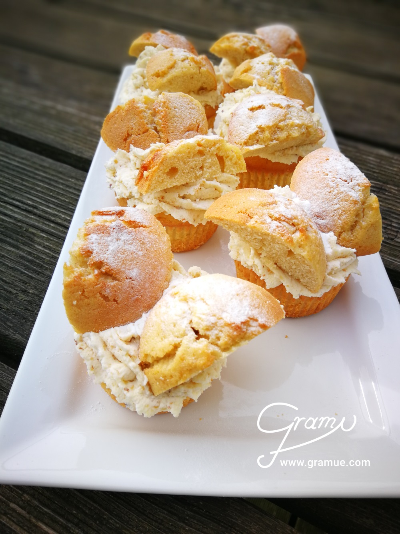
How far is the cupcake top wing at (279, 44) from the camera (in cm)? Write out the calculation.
Opposite edges: (264, 26), (302, 70)
Actual size ≈ 5.9 cm
Size in the image = √((302 - 264)² + (70 - 26)²) = 58 px
Focal length ≈ 420 px
Distance from the camera = focal length · actual size / size in the image = 420 · 5.9 / 58 = 42.7 cm
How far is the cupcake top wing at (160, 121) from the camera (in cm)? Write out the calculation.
Opposite edges: (101, 133), (203, 108)
Actual size ≈ 7.2 cm
Size in the image = √((203 - 101)² + (133 - 108)²) = 105 px
Distance from the camera = focal length · actual size / size in the image = 420 · 7.2 / 105 = 28.8 cm
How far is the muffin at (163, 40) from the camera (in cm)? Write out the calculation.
Opposite edges: (128, 50), (195, 48)
Actual size ≈ 6.1 cm
Size in the image = √((195 - 128)² + (50 - 48)²) = 67 px
Distance from the camera = focal length · actual size / size in the image = 420 · 6.1 / 67 = 38.2 cm
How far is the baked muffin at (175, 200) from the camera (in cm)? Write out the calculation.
Opposite edges: (106, 170), (244, 170)
Actual size ≈ 9.3 cm
Size in the image = 244 - 106 = 138 px
Distance from the camera = focal length · actual size / size in the image = 420 · 9.3 / 138 = 28.3 cm
